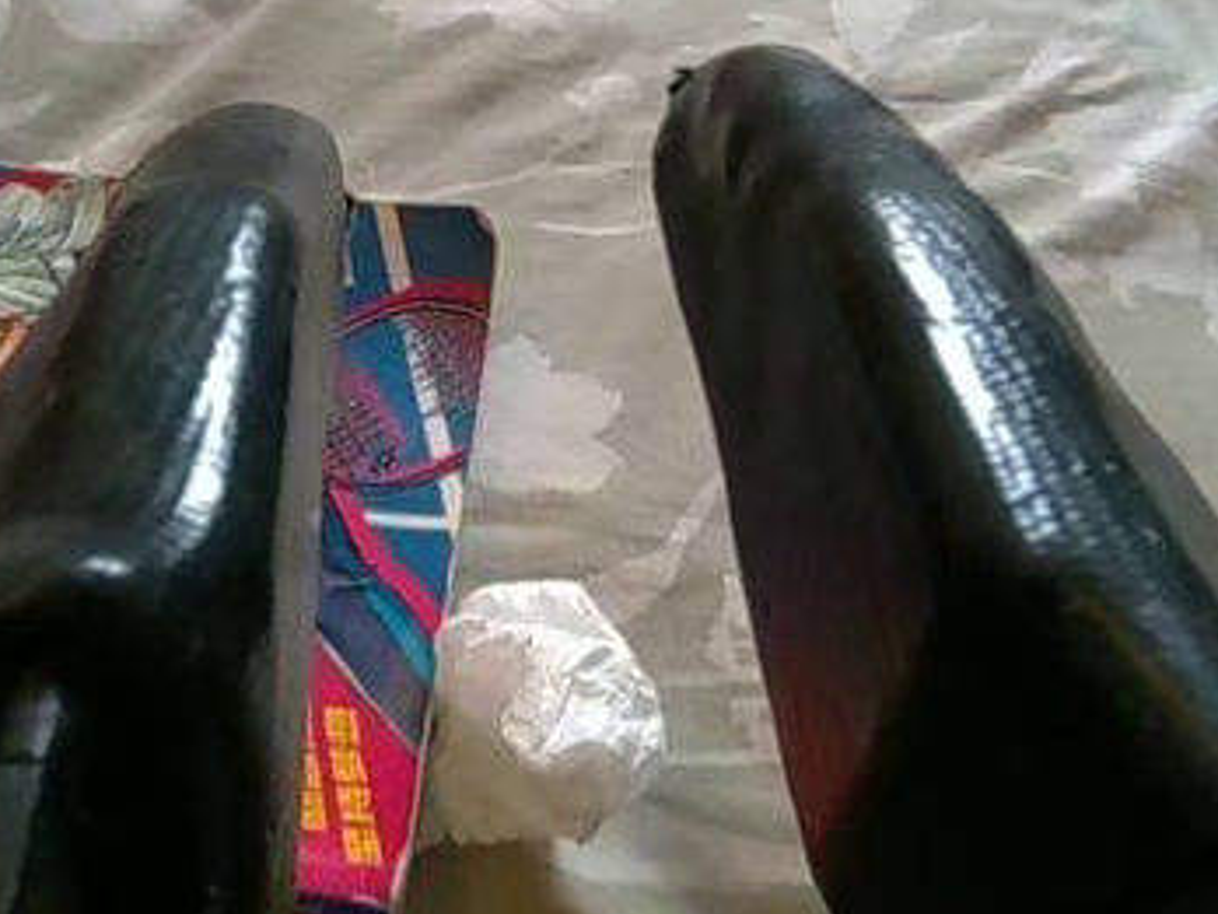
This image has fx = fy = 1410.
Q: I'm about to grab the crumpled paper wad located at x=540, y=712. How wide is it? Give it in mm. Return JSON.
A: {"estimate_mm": 41}
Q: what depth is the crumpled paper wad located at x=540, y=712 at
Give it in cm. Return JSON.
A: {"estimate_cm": 22.6}
